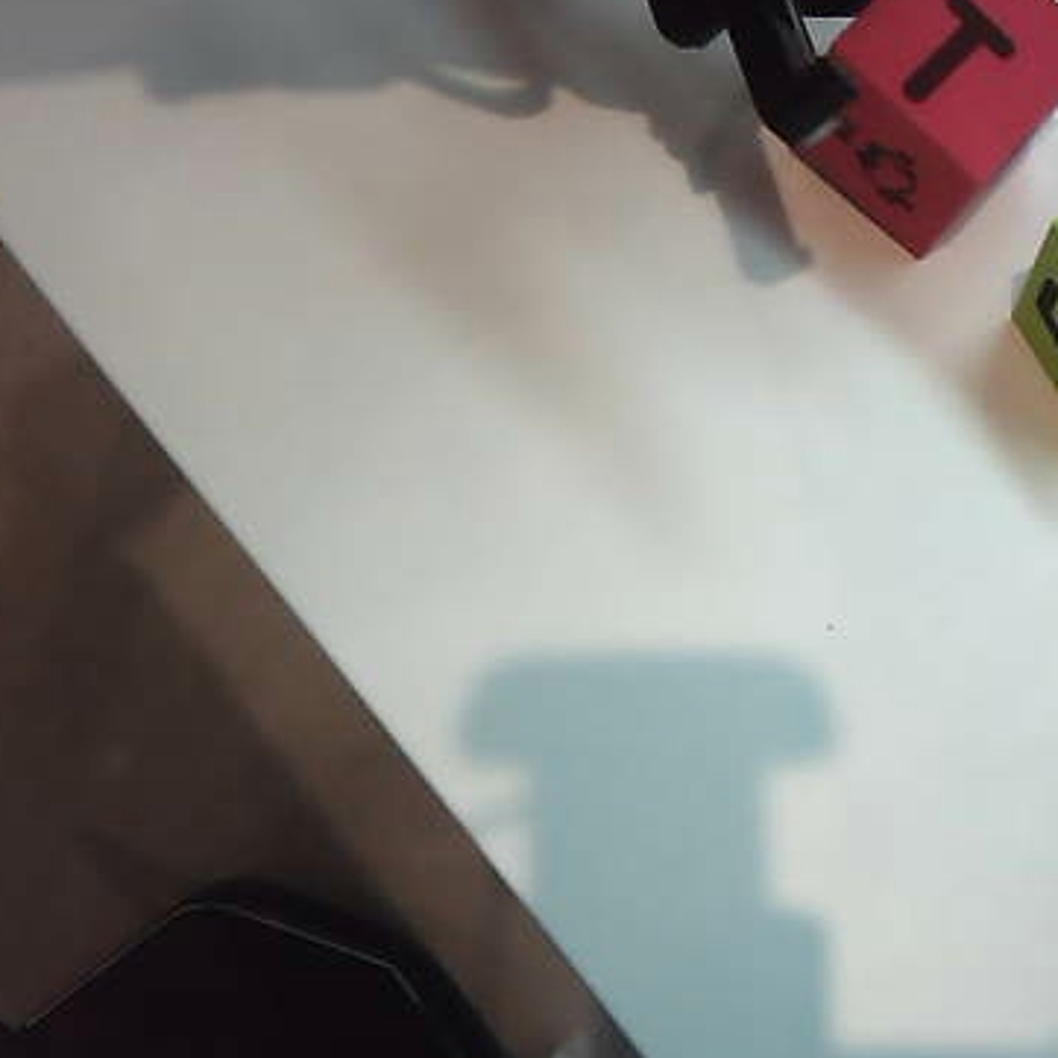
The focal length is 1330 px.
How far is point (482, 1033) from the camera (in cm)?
101.5
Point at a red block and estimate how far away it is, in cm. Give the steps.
Location: (962, 57)
Edge pixels: (861, 16), (1013, 154)
Apparent span = √((1013 − 861)² + (154 − 16)²) = 205 px
Real span ≈ 5.2 cm
Distance = focal length × real span ÷ apparent span = 1330 × 5.2 ÷ 205 = 33.7 cm
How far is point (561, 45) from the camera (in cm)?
39.1
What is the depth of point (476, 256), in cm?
37.4
